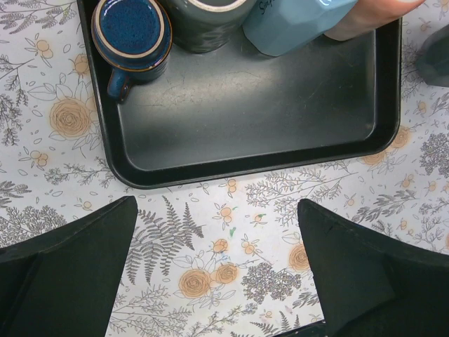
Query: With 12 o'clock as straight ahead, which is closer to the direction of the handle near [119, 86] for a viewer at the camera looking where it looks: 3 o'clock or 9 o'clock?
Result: 9 o'clock.
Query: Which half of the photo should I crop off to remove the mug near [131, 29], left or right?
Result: Left.
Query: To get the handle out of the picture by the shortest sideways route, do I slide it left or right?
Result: Left.
